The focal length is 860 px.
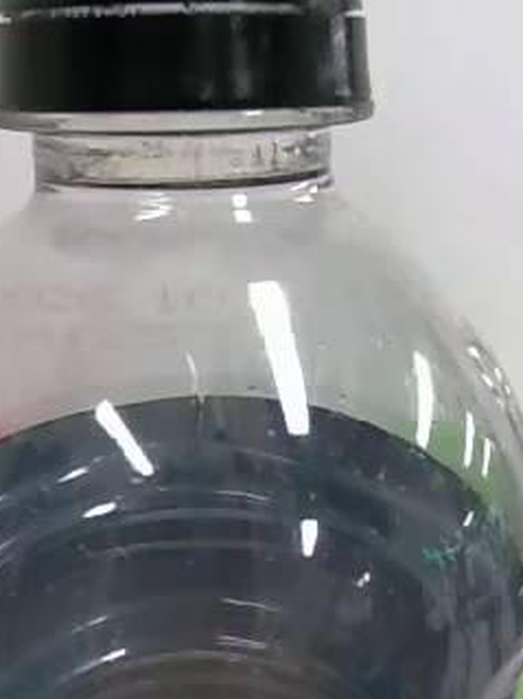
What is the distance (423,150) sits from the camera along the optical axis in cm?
59.8

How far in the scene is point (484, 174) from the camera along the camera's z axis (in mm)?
635

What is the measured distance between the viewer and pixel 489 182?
25.23 inches

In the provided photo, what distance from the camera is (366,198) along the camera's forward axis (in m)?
0.584

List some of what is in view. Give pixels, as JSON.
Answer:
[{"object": "bottle", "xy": [202, 562]}]

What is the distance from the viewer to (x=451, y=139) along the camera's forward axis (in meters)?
0.608

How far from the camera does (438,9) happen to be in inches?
22.39

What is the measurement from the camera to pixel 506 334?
27.66 inches
